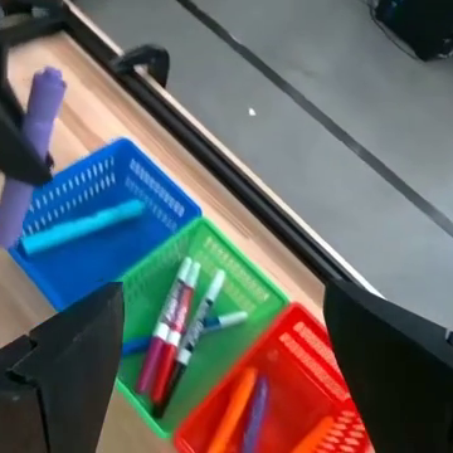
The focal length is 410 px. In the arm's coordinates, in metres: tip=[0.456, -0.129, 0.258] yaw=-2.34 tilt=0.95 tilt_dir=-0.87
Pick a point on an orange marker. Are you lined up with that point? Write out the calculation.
Orange marker: at (240, 403)
Where the gripper would land if it went straight down: (157, 427)
Offset right in the image ≈ 0.068 m
Offset up in the image ≈ 0.020 m
Image right, in the arm's axes = (cos(yaw), sin(yaw)) = (cos(-2.34), sin(-2.34)) = (-0.696, -0.718)
Image up, in the arm's axes = (-sin(yaw), cos(yaw)) = (0.718, -0.696)
Move = offset right · image right + offset up · image up = 0.068 · (-0.696, -0.718) + 0.020 · (0.718, -0.696) = (-0.033, -0.063) m
Target = tip + move = (0.456, -0.129) + (-0.033, -0.063) = (0.423, -0.192) m
Distance to move = √((-0.033)² + (-0.063)²) = 0.071 m
Lined up (within 0.02 m)? 0.071 ≥ 0.02, so no
